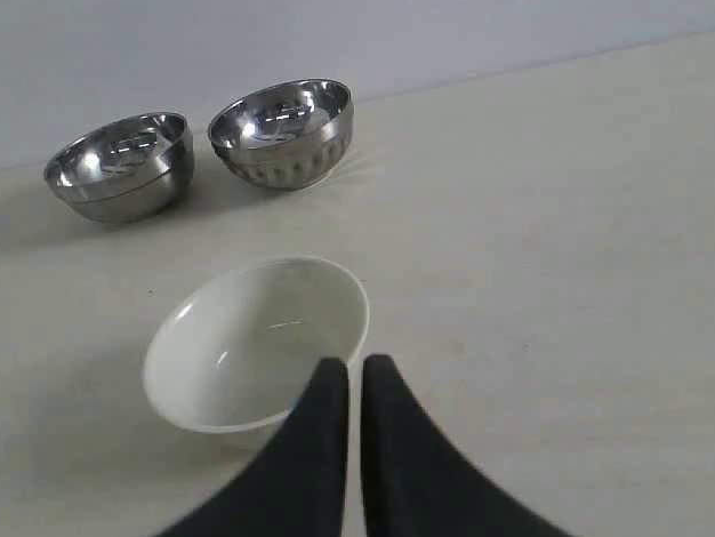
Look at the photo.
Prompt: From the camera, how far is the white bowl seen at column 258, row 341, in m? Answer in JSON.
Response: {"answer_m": 0.371}

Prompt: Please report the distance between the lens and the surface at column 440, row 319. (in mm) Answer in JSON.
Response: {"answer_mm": 362}

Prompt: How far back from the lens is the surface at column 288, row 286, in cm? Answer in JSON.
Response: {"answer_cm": 36.0}

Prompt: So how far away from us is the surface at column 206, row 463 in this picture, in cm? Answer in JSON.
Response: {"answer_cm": 31.8}

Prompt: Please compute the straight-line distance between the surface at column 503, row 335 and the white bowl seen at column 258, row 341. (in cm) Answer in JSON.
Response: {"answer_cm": 15.5}

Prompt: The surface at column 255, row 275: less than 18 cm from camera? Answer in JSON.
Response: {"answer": false}

